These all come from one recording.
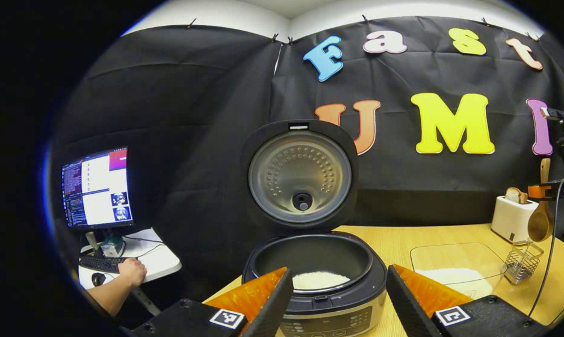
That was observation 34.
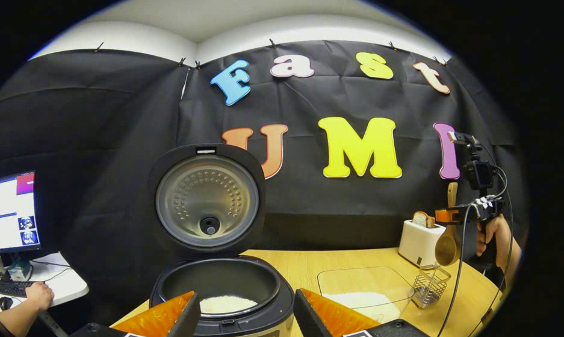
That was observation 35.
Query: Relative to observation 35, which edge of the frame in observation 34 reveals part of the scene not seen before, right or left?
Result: left
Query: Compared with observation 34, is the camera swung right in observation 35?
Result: yes
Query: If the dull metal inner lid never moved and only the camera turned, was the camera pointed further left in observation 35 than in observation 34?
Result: no
